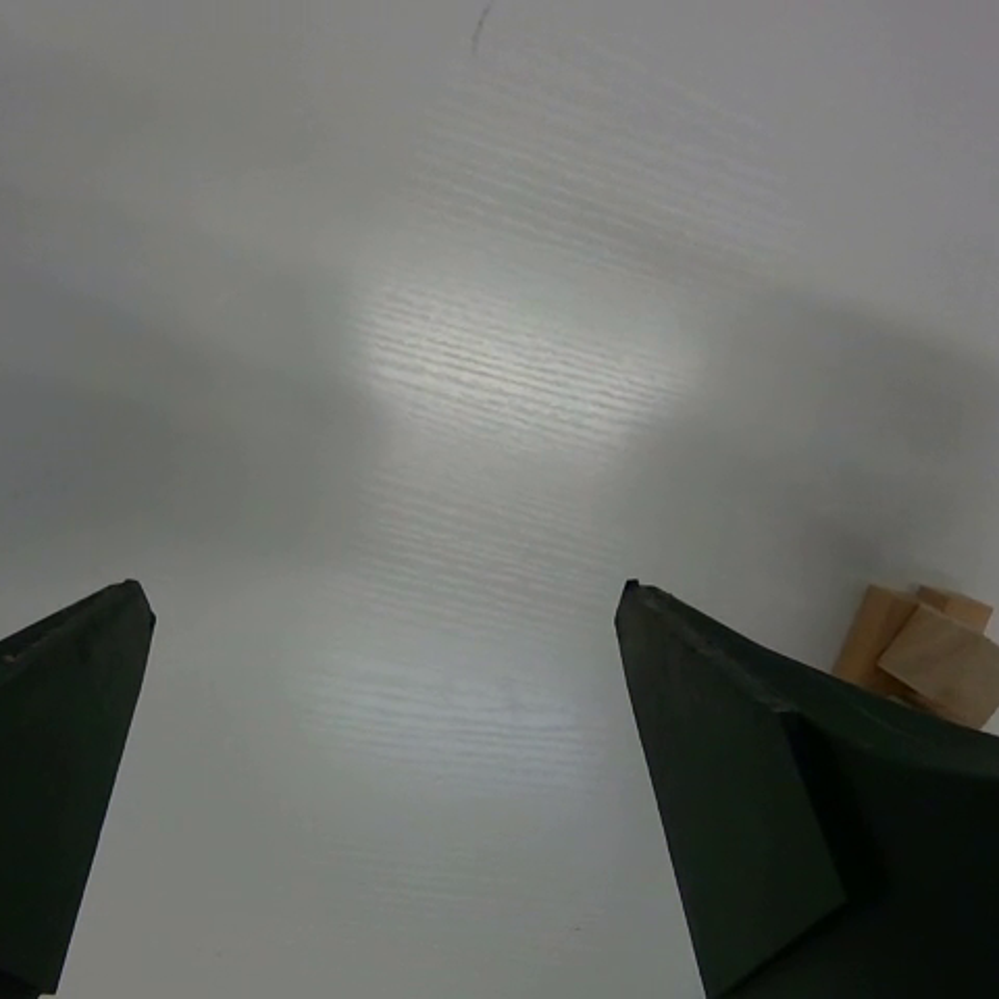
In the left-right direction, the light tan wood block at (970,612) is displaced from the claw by 23.3 cm to the right.
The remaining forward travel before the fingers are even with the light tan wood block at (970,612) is 9.2 cm.
